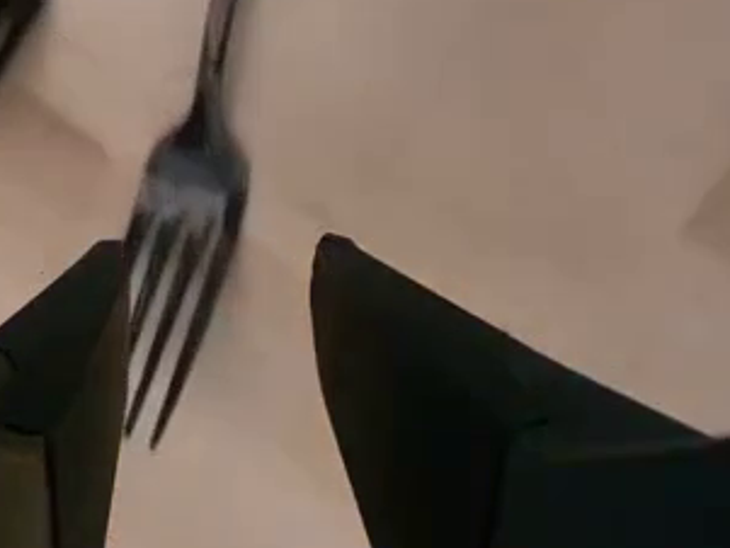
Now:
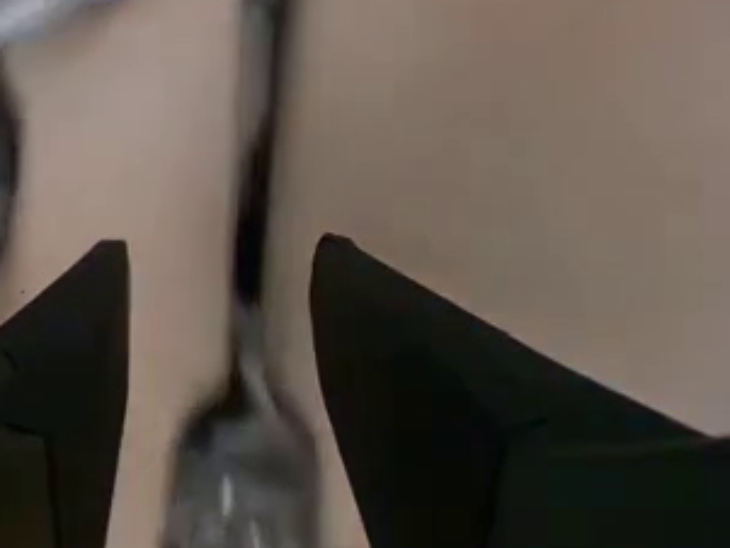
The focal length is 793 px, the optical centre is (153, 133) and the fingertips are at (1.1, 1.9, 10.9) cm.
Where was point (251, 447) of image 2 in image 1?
[197, 165]
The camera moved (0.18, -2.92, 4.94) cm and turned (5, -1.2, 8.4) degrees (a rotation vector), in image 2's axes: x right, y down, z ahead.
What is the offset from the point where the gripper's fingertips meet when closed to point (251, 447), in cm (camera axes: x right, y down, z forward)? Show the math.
Same point in image 1: (197, 165)
Lens distortion: small
Without the rotation = (197, 165) rotated by (-5, 1.2, -8.4) degrees = (223, 227)
Shift in y = 227 - 447 = -220 px
Pixels from centre = 227 - 133 = 94 px
Depth = (focal length · move down - pixels from centre · move ahead) / shift = (793 · (-2.92) - 94 · 4.94) / (-220) = (-2315.56 - 464.36) / (-220) = -2779.92 / (-220) = 12.6 cm
Right of the camera = (x - centre x) · depth / focal length = (251 - 153) · 12.6 / 793 = 1.6 cm
Down from the camera = (y - centre y) · depth / focal length = (447 - 133) · 12.6 / 793 = 5.0 cm
From the fingertips = (right, down, depth) - fingertips = (1.6, 5.0, 12.6) - (1.1, 1.9, 10.9) = (0.5, 3.1, 1.7) cm
Would the fingertips close on that exact spot? no
